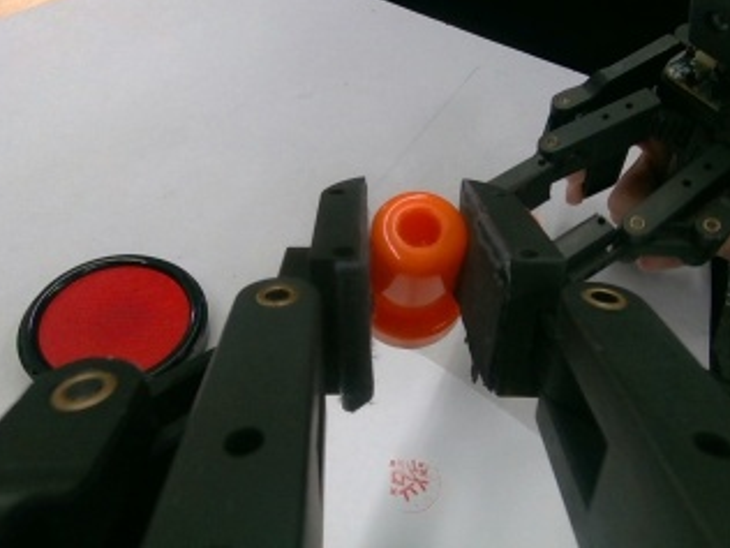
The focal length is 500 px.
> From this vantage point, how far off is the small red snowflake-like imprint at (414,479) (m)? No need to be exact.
0.19
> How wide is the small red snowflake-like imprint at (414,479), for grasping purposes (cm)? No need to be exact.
2
